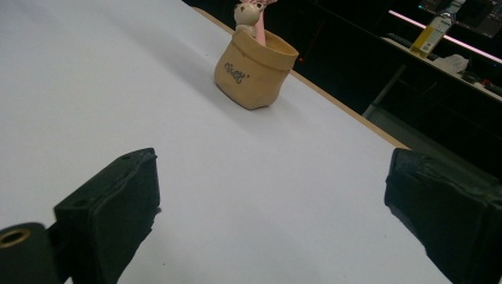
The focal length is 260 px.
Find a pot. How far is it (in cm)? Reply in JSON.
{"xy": [255, 71], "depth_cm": 28.2}
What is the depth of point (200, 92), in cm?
29.9
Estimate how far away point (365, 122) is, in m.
0.499
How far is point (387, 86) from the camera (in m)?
1.512
